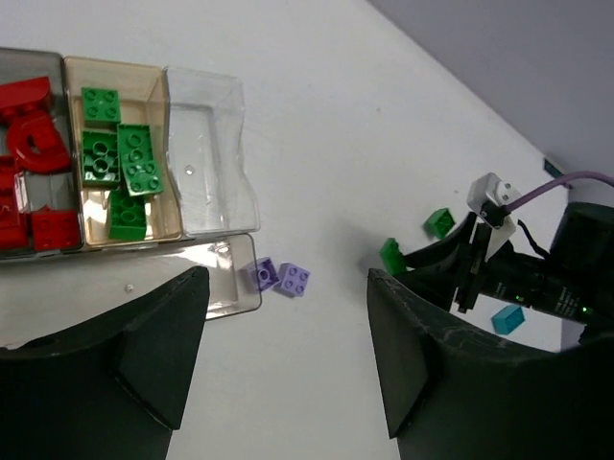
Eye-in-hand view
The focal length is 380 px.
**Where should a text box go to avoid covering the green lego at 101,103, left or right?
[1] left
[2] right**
2

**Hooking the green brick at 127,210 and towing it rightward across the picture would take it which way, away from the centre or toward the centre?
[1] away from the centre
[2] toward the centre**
2

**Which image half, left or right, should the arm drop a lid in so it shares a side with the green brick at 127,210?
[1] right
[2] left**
2

